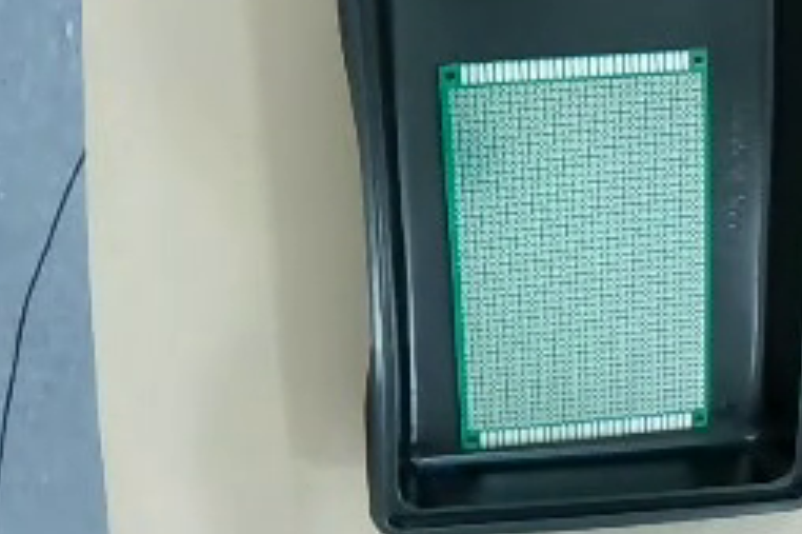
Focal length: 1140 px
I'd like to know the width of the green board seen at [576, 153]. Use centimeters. 7.8 cm
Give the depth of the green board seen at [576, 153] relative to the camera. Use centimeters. 32.5 cm
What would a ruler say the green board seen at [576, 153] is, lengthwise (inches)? 4.6 in
